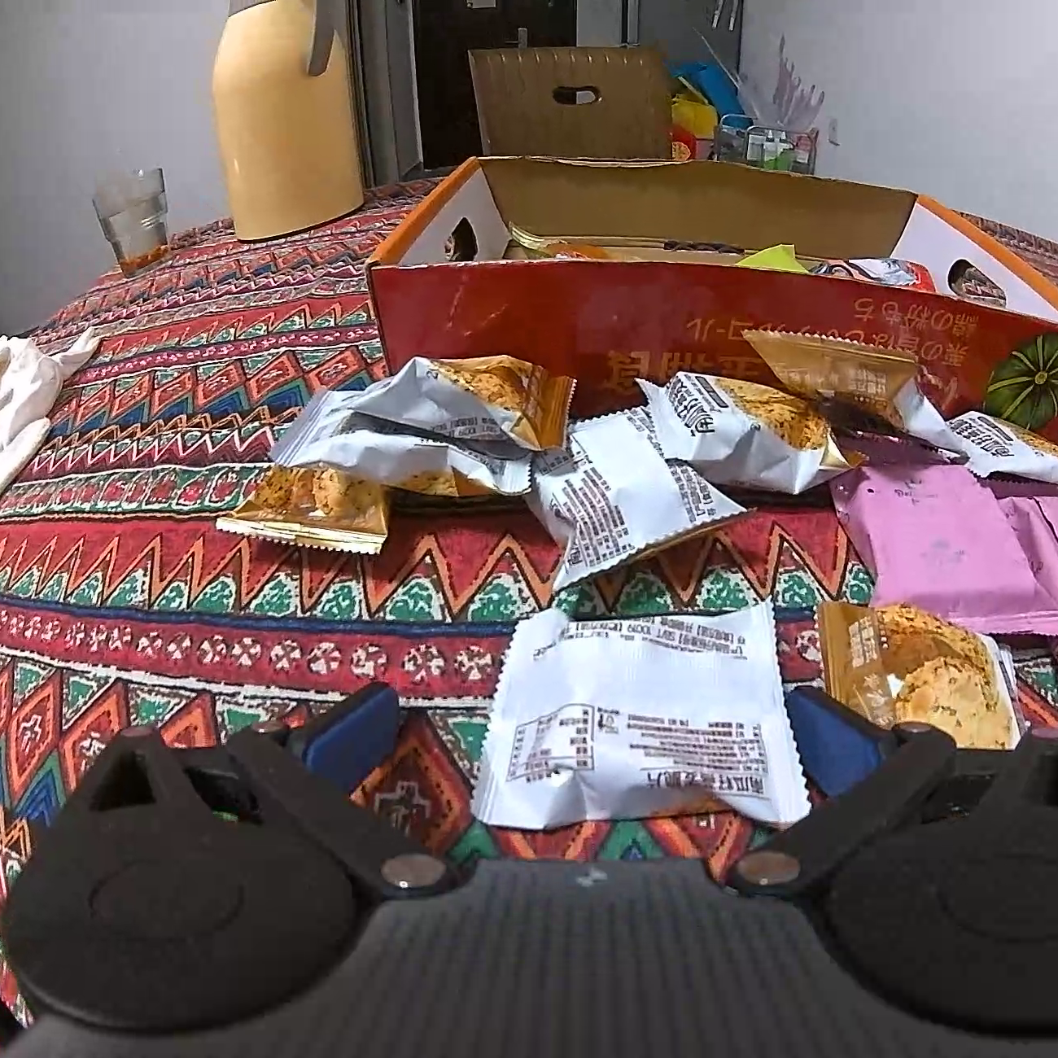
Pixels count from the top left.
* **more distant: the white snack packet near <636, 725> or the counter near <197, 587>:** the counter
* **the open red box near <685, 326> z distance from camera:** 21.0 centimeters
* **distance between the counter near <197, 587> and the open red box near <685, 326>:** 19.9 centimeters
